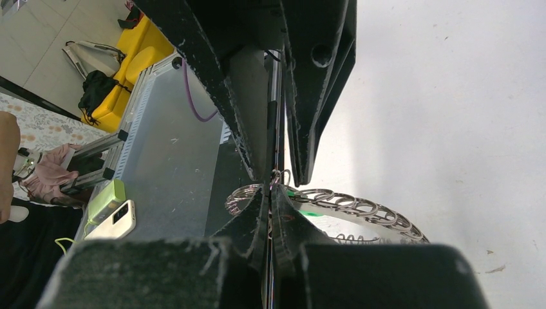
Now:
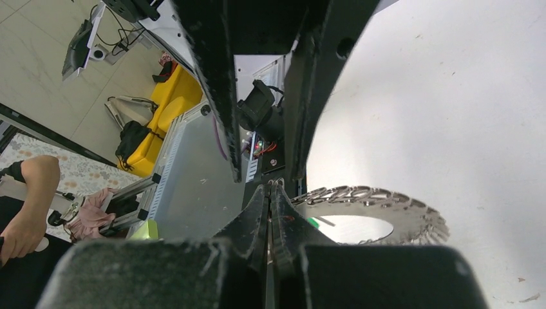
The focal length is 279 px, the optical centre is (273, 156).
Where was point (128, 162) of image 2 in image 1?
[93, 116]
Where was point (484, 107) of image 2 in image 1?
[474, 76]
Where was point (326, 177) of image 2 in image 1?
hidden
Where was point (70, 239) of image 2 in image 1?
[28, 197]
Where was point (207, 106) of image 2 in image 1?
[178, 58]
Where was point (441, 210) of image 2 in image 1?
[419, 181]
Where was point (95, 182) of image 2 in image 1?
[56, 136]
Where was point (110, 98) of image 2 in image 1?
[68, 42]
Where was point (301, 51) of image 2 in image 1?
moved
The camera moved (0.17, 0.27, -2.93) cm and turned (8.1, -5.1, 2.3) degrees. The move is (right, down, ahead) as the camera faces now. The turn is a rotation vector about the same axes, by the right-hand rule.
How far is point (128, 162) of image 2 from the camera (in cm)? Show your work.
Same point in image 1: (93, 116)
Lens distortion: small
Without the rotation = (93, 116) rotated by (-8.1, 5.1, -2.3) degrees = (127, 163)
Shift in x = 127 - 128 = -1 px, too small to triangulate
Depth by eye ≈ 235.9 cm
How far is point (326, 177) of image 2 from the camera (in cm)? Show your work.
Same point in image 1: hidden, so can't triangulate
Depth by eye ≈ 47.6 cm
